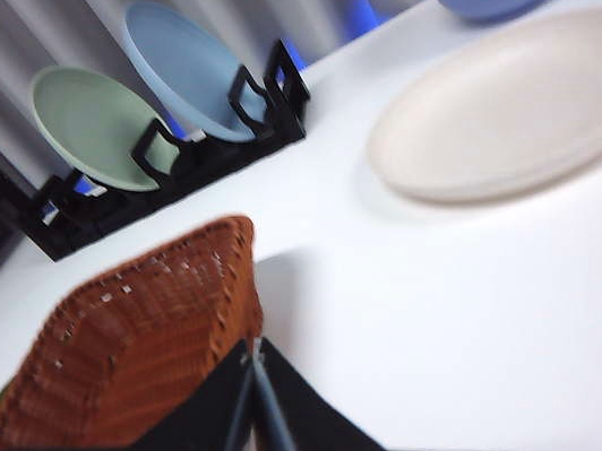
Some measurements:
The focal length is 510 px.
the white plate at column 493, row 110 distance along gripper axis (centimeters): 29.7
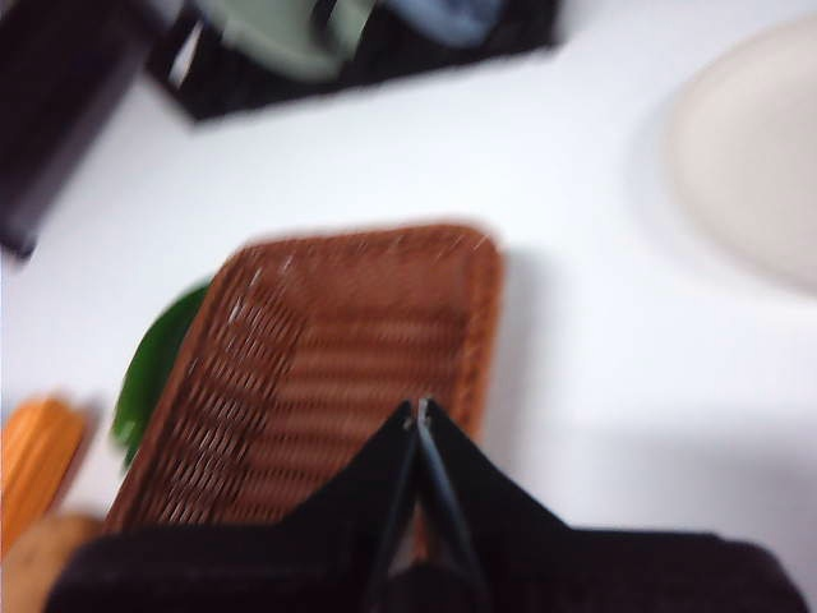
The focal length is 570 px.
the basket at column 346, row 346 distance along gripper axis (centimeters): 22.3
